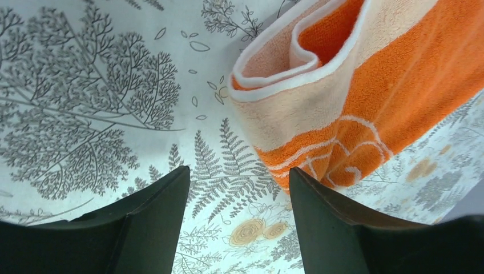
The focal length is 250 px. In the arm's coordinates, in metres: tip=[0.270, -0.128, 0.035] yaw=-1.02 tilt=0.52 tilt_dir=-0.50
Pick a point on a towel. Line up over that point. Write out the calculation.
Towel: pixel (360, 68)
Spot straight below the gripper: (218, 142)
Offset right in the picture ≈ 0.109 m
Offset up in the picture ≈ 0.041 m
Picture right, in the arm's axes = (cos(yaw), sin(yaw)) = (cos(-1.02), sin(-1.02)) = (0.523, -0.852)
Picture up, in the arm's axes = (-sin(yaw), cos(yaw)) = (0.852, 0.523)
Move = offset right · picture right + offset up · picture up = 0.109 · (0.523, -0.852) + 0.041 · (0.852, 0.523) = (0.092, -0.071) m
Goal = tip + move = (0.270, -0.128) + (0.092, -0.071) = (0.362, -0.199) m
Distance to move = √(0.092² + (-0.071)²) = 0.116 m
Lined up before the move (within 0.02 m)? 0.116 ≥ 0.02, so no
